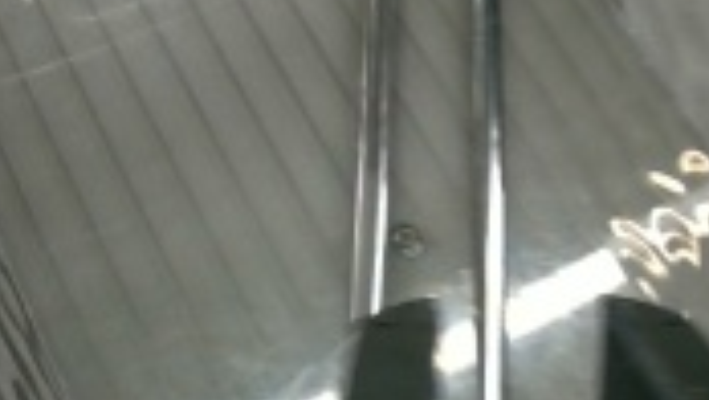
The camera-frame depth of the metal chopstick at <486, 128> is 19.9 cm.
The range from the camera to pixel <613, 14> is 21.3 cm.
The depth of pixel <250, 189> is 19.5 cm.
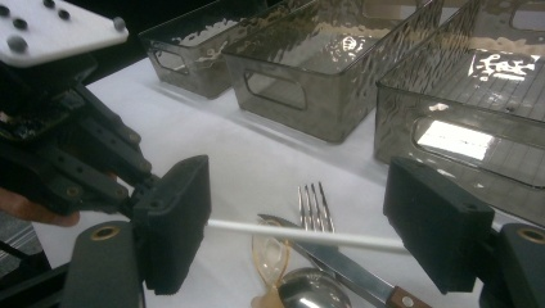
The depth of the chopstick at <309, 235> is 20.2 cm.
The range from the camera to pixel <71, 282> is 5.2 cm.
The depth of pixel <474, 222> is 6.6 cm.
